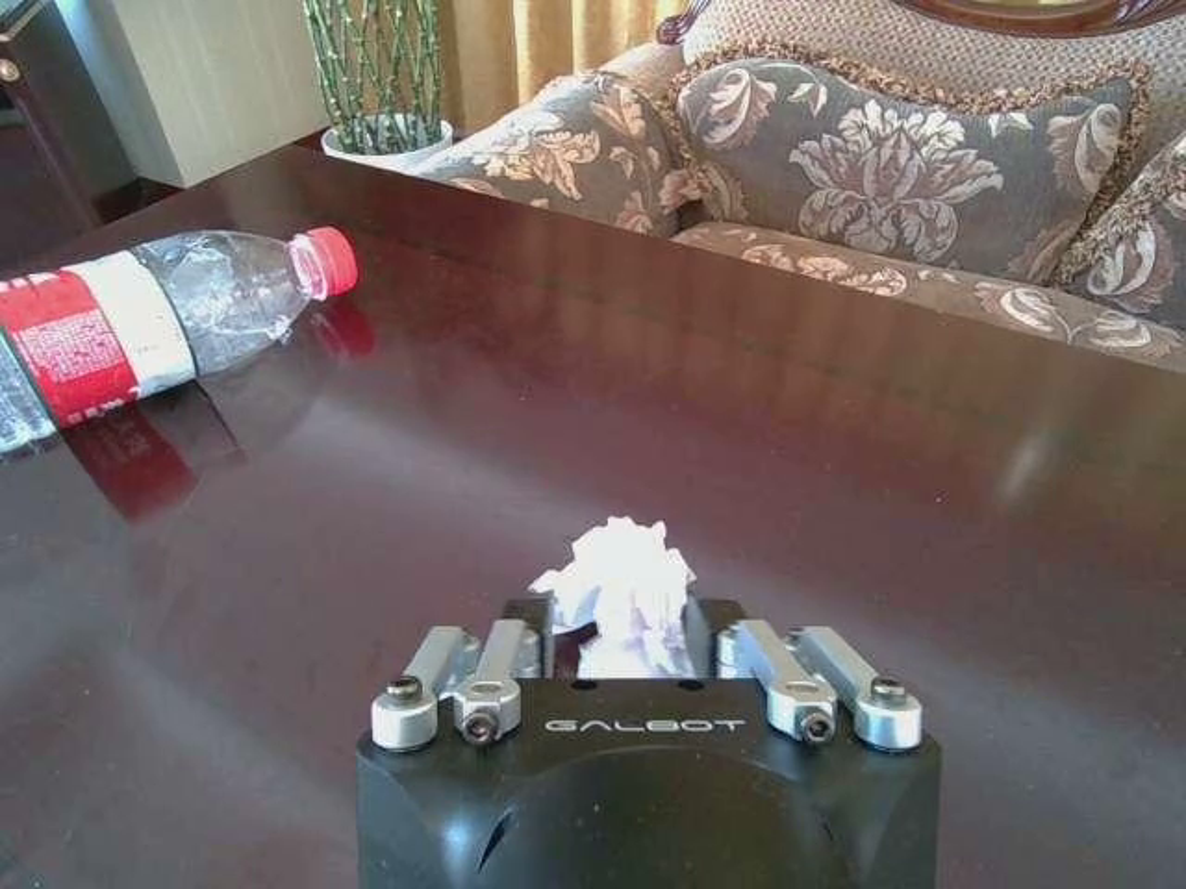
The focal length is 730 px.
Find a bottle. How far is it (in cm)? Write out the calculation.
Location: (125, 325)
Edge pixels: (136, 246), (186, 378)
Apparent size = √((186 − 136)² + (378 − 246)²) = 141 px
True size ≈ 5.9 cm
Depth = focal length × true size / apparent size = 730 × 5.9 / 141 = 30.5 cm
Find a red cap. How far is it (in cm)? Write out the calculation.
Location: (330, 249)
Edge pixels: (323, 228), (346, 289)
Apparent size = √((346 − 323)² + (289 − 228)²) = 65 px
True size ≈ 3.1 cm
Depth = focal length × true size / apparent size = 730 × 3.1 / 65 = 34.8 cm
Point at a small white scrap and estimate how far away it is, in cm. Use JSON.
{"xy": [623, 582], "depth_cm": 23.3}
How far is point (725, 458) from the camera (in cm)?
28.9
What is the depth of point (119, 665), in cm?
23.0
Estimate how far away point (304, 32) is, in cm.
236.7
